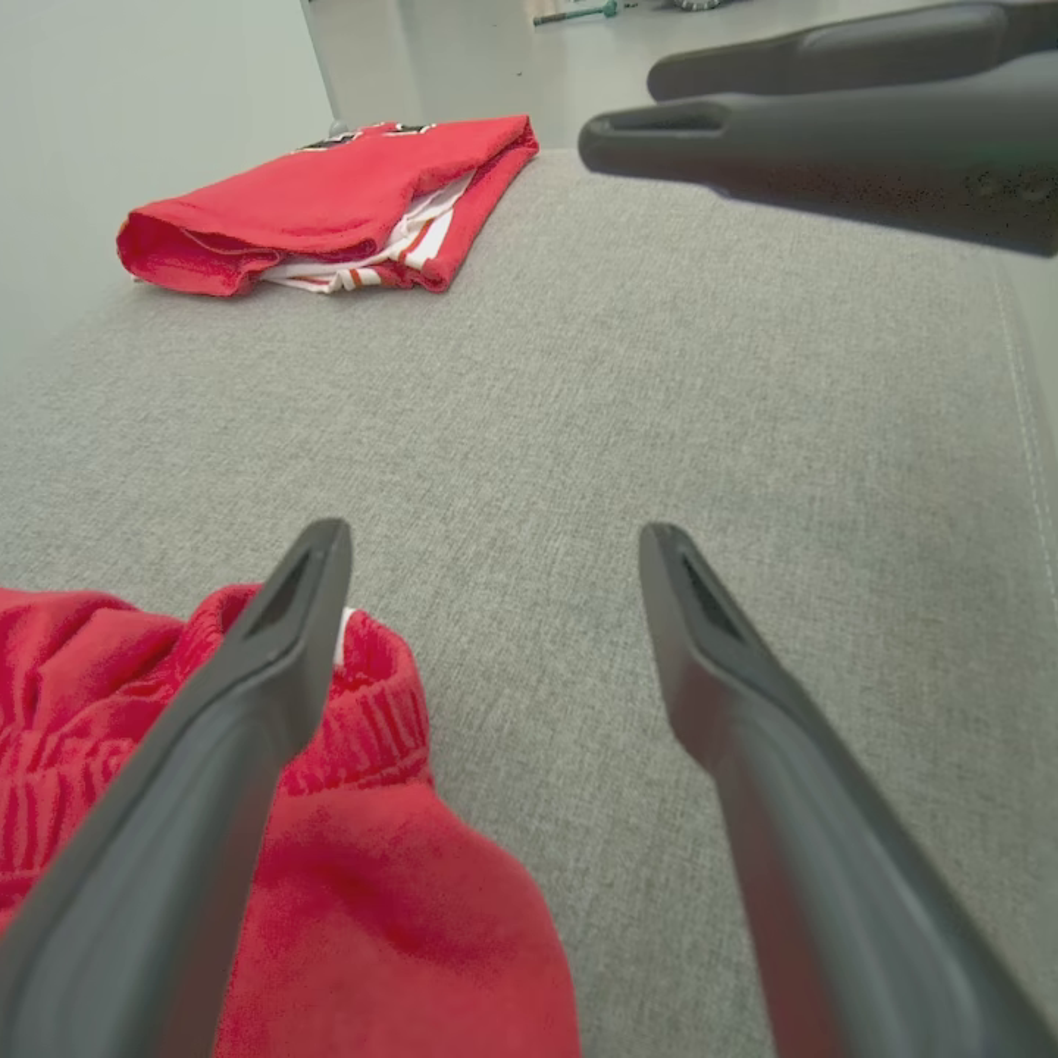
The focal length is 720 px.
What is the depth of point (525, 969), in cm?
10.7
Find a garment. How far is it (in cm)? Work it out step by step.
Pixel: (351, 215)
Edge pixels: (125, 223), (495, 202)
Size in the image = sqrt((495 - 125)^2 + (223 - 202)^2) = 371 px
Actual size ≈ 19.4 cm
Depth = focal length * actual size / size in the image = 720 * 19.4 / 371 = 37.6 cm
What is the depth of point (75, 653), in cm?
13.4
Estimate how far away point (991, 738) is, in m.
0.17
